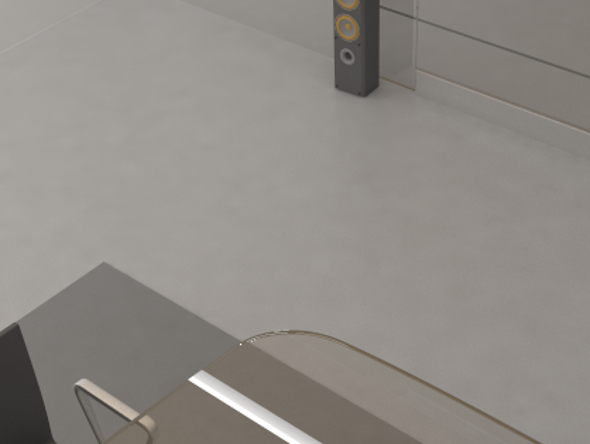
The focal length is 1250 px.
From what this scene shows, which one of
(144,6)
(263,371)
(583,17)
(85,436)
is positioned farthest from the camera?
(144,6)

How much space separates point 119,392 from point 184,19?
8.04ft

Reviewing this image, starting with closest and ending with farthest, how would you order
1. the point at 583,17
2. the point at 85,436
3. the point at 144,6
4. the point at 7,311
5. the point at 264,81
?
the point at 85,436, the point at 7,311, the point at 583,17, the point at 264,81, the point at 144,6

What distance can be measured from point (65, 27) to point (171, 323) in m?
2.21

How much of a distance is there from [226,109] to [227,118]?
0.07 m

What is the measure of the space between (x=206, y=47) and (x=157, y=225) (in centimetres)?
131

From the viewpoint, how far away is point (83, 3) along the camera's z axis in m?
5.97

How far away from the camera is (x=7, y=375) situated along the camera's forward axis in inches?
118

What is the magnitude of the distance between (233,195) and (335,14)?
906 mm

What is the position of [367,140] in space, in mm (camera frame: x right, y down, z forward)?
(284, -321, 4990)

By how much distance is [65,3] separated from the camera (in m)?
5.88

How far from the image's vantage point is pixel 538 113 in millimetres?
4884

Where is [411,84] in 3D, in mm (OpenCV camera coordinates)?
(480, -572, 5263)

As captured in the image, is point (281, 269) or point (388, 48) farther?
point (388, 48)

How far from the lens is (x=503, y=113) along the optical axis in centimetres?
499

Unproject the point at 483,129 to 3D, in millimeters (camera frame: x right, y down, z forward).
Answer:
(739, -365, 5019)

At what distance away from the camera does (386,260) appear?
14.4ft

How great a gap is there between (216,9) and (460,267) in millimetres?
2104

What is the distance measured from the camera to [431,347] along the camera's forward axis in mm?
4043

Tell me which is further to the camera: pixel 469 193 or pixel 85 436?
pixel 469 193

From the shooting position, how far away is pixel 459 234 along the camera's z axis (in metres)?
4.50

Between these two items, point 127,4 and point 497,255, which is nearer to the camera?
point 497,255

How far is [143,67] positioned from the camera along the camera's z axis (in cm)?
552
